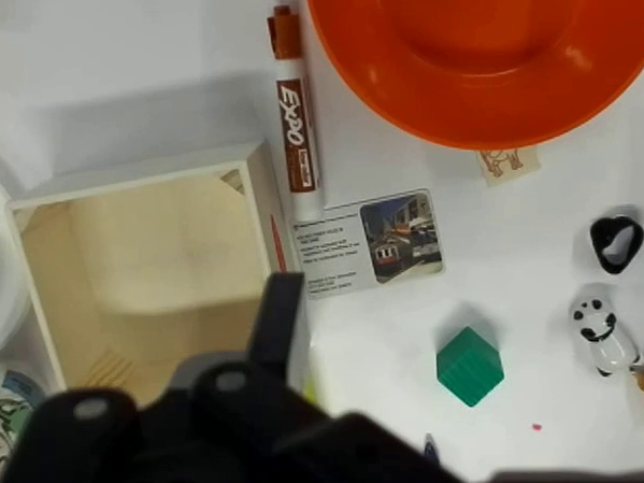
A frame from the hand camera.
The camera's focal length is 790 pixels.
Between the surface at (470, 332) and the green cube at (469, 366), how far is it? 2.3 centimetres
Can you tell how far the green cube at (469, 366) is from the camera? 47.4 centimetres
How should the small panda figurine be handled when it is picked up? It should be grasped gently around its body, as it may be fragile.
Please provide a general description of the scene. A robot gripper is positioned above a white surface on which assorted small items are scattered. An open pale box stands on the left, and a round orange dish is partly visible at the top right. Between and around them are a marker, a printed card, a green block and several small trinkets.
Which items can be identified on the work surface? Open box, Expo marker, orange dish, printed card, green block, panda figurine, black heart-shaped item
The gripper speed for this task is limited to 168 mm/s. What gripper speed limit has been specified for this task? 168 mm/s
